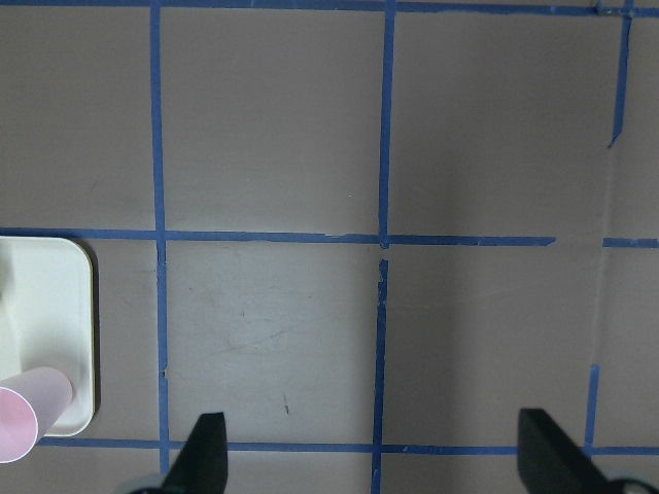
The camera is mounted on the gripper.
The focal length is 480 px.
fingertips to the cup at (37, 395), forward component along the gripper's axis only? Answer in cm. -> 29.2cm more.
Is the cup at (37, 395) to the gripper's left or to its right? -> The answer is left.
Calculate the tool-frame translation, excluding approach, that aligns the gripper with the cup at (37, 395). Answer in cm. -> Move the gripper 30.4cm left and 12.1cm down.
